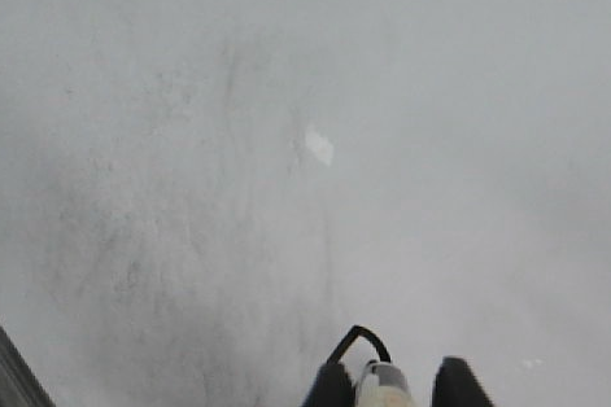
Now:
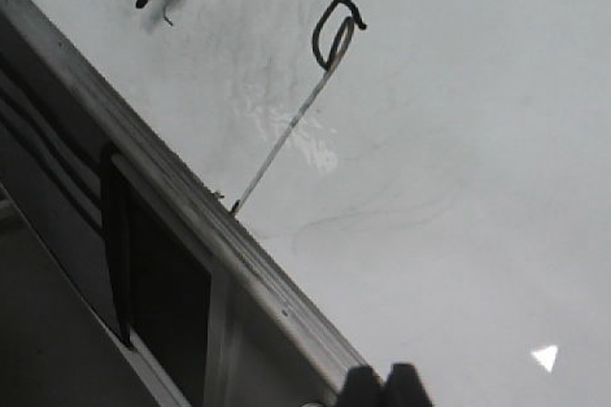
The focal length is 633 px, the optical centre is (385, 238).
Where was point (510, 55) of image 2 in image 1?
out of view
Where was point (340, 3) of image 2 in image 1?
[360, 335]
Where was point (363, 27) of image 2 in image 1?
[397, 384]
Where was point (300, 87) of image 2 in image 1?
out of view
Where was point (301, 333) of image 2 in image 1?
out of view
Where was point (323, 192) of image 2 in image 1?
out of view
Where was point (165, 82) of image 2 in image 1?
[104, 398]
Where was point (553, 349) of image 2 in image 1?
out of view
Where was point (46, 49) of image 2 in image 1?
out of view
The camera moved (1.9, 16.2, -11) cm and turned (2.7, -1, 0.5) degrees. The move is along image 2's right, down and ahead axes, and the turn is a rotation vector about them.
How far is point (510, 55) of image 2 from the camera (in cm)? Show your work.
In image 1: out of view, so can't triangulate
Depth by eye ≈ 28.5 cm
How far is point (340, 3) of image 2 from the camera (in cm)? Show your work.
In image 1: (360, 335)
Lens distortion: small
With the camera's turn undone = (360, 335) rotated by (-2.7, 1, -0.5) degrees = (372, 366)
Parallax in y = 366 - 3 = 363 px
Pixels from centre = 366 - 238 = 128 px
Depth = (focal length * move down - pixels from centre * move ahead) / parallax = (633 * 16.2 - 128 * (-11)) / 363 = (10254.6 - (-1408)) / 363 = 11662.6 / 363 = 32.1 cm
